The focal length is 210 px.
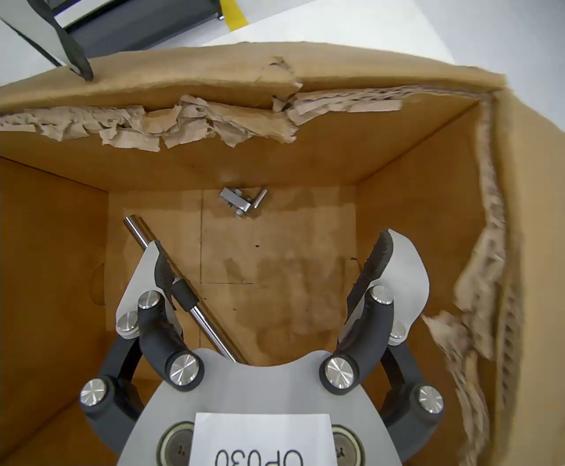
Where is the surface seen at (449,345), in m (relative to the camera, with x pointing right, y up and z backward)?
(0.092, -0.059, -0.100)

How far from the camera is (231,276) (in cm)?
23.8

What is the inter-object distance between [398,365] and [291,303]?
6.67 inches

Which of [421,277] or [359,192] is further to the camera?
[359,192]

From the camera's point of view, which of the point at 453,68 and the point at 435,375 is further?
the point at 435,375

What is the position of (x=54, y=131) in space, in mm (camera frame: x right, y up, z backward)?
(-112, 51, -107)

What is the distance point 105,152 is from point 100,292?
0.563 ft

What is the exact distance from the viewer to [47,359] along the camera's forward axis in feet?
0.56

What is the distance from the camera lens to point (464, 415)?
3.65 inches

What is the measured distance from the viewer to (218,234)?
24.0cm

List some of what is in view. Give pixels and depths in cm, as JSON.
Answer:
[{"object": "long metal rod", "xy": [206, 322], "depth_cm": 22.7}]

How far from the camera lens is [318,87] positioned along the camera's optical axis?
91 mm

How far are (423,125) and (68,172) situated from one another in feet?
0.88

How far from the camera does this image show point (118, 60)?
0.10 metres

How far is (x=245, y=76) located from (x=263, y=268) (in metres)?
0.18

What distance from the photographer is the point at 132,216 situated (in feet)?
0.77

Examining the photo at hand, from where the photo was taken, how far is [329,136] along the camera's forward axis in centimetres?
12.7

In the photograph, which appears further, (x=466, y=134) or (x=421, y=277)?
(x=466, y=134)
